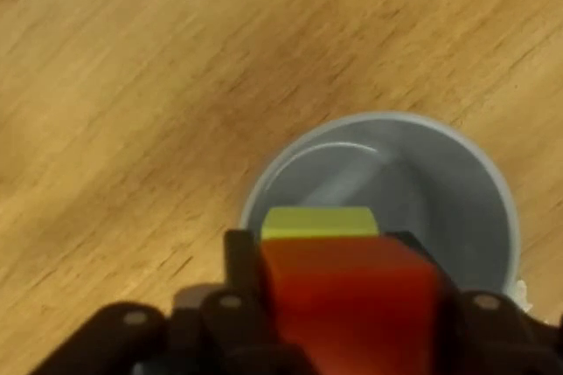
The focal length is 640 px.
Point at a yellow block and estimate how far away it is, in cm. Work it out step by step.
Pixel: (321, 221)
Opposite edges: (263, 224), (374, 220)
Apparent span = sqrt((374 - 263)^2 + (224 - 220)^2) = 111 px
Actual span ≈ 2.9 cm
Distance from the camera = focal length * actual span / apparent span = 640 * 2.9 / 111 = 16.7 cm
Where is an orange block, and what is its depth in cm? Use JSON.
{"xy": [352, 310], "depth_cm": 12.9}
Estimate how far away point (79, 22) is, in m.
0.24
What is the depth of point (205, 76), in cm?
24.1
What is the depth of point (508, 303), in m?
0.13
